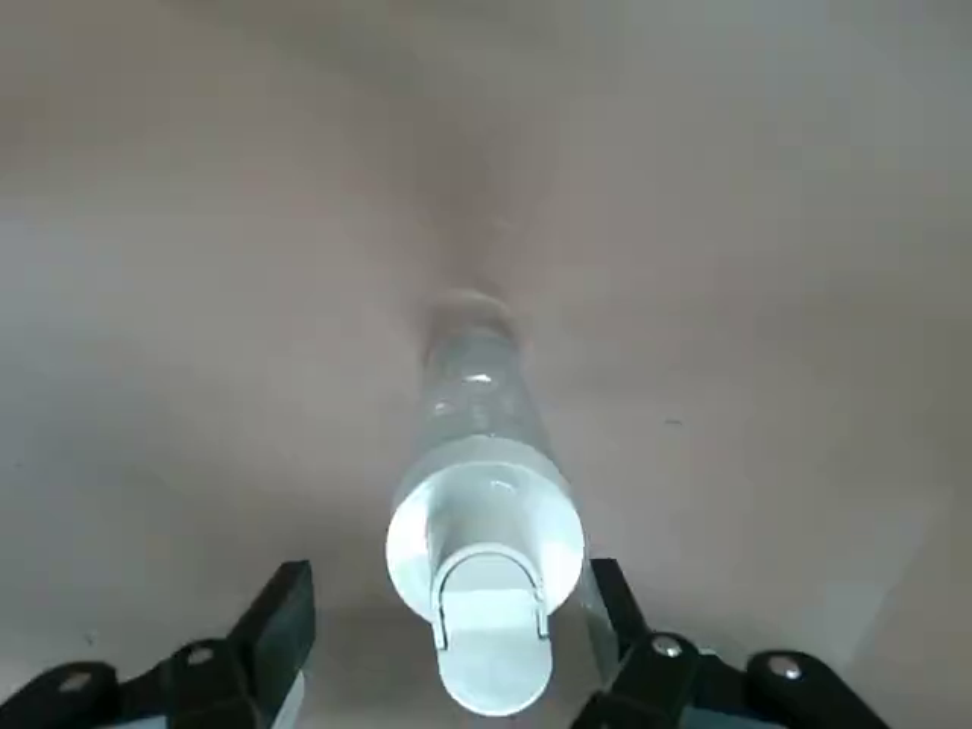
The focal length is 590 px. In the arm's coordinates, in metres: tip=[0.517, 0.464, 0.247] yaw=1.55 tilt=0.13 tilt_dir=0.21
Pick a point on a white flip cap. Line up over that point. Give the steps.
White flip cap: at (491, 621)
Spot straight below the gripper: (455, 573)
Offset right in the picture ≈ 0.008 m
Offset up in the picture ≈ -0.007 m
Picture right, in the arm's axes = (cos(yaw), sin(yaw)) = (cos(1.55), sin(1.55)) = (0.021, 1.000)
Picture up, in the arm's axes = (-sin(yaw), cos(yaw)) = (-1.000, 0.021)
Move = offset right × picture right + offset up × picture up = 0.008 × (0.021, 1.000) + (-0.007) × (-1.000, 0.021) = (0.007, 0.008) m
Goal = tip + move = (0.517, 0.464) + (0.007, 0.008) = (0.524, 0.472) m
Length of the move = √(0.007² + 0.008²) = 0.011 m
Lined up before the move (within 0.02 m)? 0.011 < 0.02, so yes
